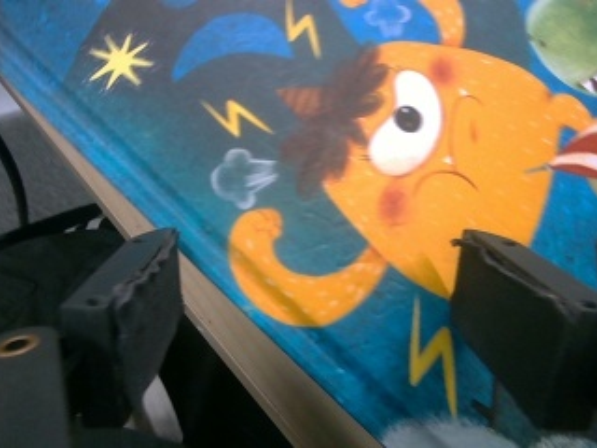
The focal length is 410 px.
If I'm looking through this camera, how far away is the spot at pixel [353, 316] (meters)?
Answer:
Estimated at 0.118 meters.
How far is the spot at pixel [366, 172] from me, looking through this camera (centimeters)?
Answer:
14.4 centimeters.
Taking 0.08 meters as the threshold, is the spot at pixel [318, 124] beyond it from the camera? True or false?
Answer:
True
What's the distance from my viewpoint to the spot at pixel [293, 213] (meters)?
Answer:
Around 0.139 meters.
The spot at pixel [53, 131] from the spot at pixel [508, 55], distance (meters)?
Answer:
Best guess: 0.176 meters.
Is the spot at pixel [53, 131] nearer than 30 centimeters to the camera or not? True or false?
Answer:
True
